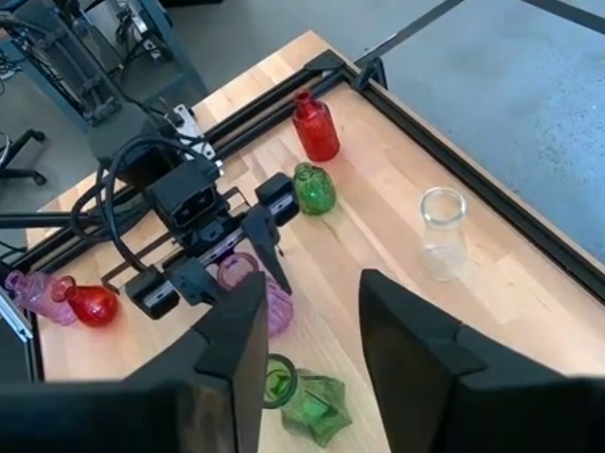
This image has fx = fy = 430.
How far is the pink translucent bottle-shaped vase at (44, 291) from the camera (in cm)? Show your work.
Actual size ≈ 6.3 cm
Edges: (35, 313), (51, 278)
Size in pixels = √((51 − 35)² + (313 − 278)²) = 38 px
Distance = focal length × actual size / size in pixels = 430 × 6.3 / 38 = 71.3 cm
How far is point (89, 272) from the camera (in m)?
0.787
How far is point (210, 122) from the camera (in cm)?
89.7
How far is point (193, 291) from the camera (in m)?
0.393
